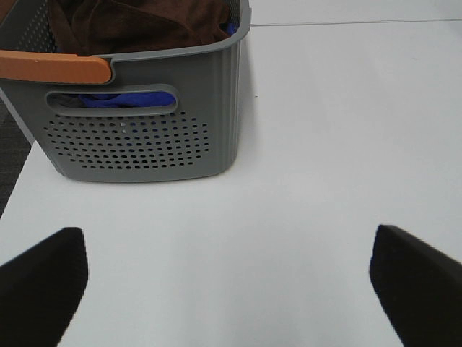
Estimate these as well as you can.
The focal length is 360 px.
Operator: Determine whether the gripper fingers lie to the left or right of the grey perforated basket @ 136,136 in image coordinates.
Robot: right
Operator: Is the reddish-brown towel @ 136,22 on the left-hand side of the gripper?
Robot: yes
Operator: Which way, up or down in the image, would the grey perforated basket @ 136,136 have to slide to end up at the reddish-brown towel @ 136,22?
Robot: up
